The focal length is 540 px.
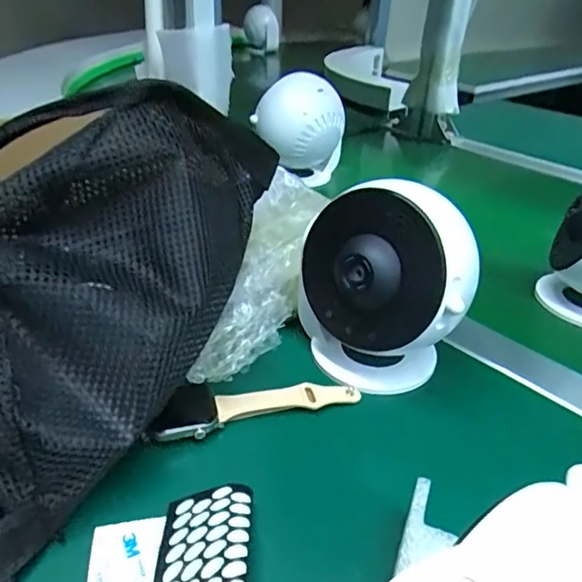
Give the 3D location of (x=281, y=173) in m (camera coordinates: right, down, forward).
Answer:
(-0.008, -0.103, 0.471)

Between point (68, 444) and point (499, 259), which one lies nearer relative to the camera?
point (68, 444)

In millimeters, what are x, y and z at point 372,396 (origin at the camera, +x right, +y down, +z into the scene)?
(52, 67, 342)

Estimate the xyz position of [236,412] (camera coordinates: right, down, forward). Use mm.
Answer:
(-32, 72, 318)

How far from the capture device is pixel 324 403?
33.1 centimetres

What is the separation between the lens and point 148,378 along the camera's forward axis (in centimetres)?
26.5

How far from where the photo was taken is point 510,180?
0.862 meters

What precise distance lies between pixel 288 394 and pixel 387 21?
156.0 cm

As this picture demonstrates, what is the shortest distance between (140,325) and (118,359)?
0.063 ft

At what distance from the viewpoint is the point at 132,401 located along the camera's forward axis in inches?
10.31

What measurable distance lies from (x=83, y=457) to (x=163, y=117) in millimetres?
193

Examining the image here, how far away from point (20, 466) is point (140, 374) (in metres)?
0.064

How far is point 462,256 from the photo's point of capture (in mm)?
305

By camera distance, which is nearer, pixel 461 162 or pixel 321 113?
pixel 321 113

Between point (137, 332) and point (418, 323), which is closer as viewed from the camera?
point (137, 332)

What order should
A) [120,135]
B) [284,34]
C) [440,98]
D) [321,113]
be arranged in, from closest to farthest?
1. [120,135]
2. [321,113]
3. [440,98]
4. [284,34]

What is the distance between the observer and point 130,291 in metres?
0.275

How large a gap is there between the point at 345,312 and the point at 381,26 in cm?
152.9

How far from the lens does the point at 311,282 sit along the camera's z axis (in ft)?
1.146

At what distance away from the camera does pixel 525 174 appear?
33.27 inches

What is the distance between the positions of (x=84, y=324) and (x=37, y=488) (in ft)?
0.245

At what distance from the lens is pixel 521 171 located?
846 millimetres

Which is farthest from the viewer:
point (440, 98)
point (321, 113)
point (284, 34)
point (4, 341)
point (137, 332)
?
point (284, 34)
